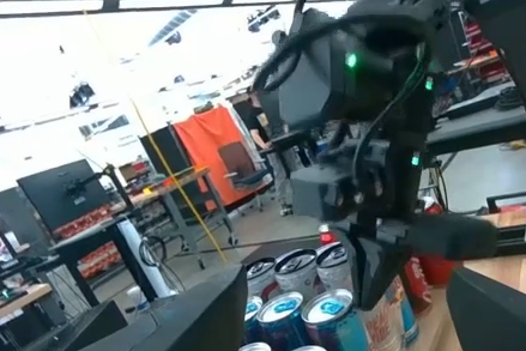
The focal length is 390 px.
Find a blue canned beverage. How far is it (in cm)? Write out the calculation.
Location: (331, 318)
Edges: (321, 344), (364, 326)
Size in pixels = sqrt((364 - 321)^2 + (344 - 326)^2) = 47 px
Actual size: about 4.2 cm
Depth = focal length * actual size / size in pixels = 390 * 4.2 / 47 = 34.9 cm
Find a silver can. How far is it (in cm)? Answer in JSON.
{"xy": [297, 266], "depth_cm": 43.4}
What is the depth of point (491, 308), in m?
0.083
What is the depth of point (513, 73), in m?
0.514
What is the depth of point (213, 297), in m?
0.082
